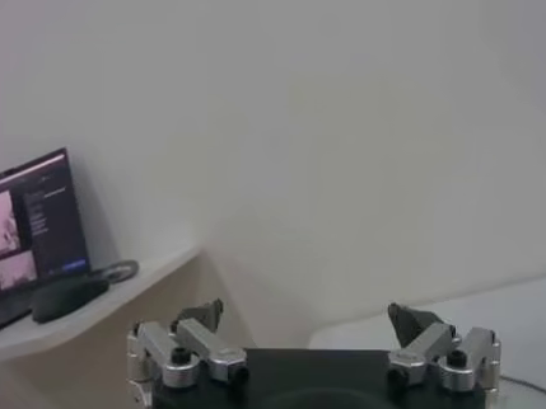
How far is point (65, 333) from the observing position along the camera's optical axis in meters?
0.477

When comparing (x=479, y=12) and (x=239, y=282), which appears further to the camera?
(x=239, y=282)

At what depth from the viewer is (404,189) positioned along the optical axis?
0.674 meters

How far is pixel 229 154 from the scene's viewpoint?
2.469 feet

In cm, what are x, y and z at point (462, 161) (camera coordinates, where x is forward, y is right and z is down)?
(64.0, 29.6, -6.6)

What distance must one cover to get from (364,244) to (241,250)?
0.227 meters

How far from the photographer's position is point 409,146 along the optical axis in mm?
660

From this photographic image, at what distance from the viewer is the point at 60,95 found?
0.835m

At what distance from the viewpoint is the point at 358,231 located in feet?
2.324

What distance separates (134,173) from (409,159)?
509 mm

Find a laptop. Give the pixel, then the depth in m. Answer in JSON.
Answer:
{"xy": [8, 234], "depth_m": 0.871}

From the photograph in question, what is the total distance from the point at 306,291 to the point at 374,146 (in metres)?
0.284

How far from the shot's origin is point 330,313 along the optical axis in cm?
74.9

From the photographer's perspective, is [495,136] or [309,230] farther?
[309,230]

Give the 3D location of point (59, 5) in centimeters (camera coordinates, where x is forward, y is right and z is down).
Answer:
(79.9, -40.1, -37.3)

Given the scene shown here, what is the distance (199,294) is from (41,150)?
0.438m

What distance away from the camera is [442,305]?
0.659m
